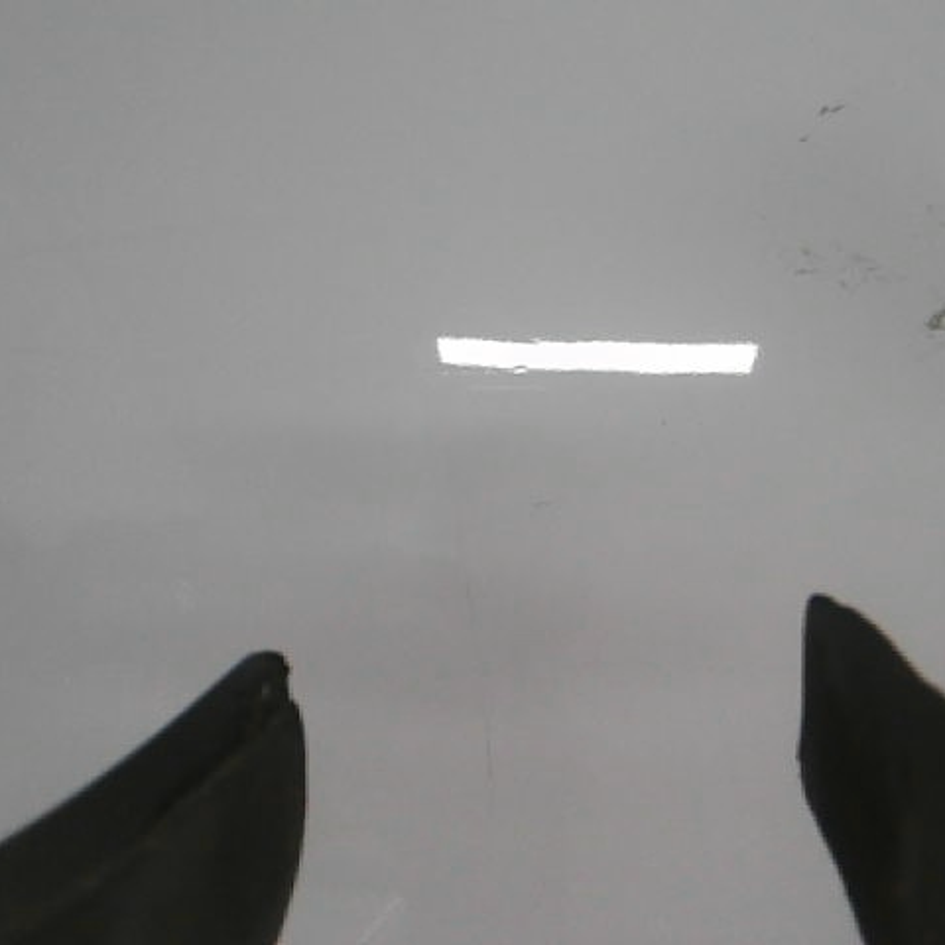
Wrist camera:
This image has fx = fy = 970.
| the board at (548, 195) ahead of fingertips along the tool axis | 10.3in |
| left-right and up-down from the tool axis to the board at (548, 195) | left: 0.1in, up: 1.3in |
